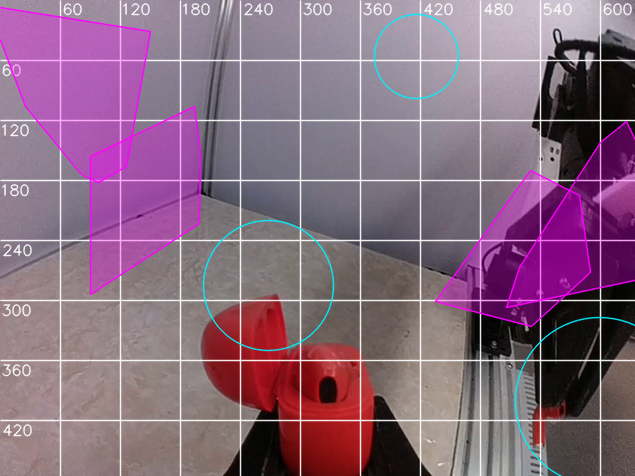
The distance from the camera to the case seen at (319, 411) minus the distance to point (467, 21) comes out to -53.1 cm.
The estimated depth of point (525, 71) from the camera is 58.4 cm.
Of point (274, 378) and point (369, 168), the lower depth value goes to point (274, 378).
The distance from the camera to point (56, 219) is 54.5 cm.
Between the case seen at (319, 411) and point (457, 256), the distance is 79.2 cm.
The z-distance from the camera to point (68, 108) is 49.7 cm.
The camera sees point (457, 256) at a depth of 78.2 cm.
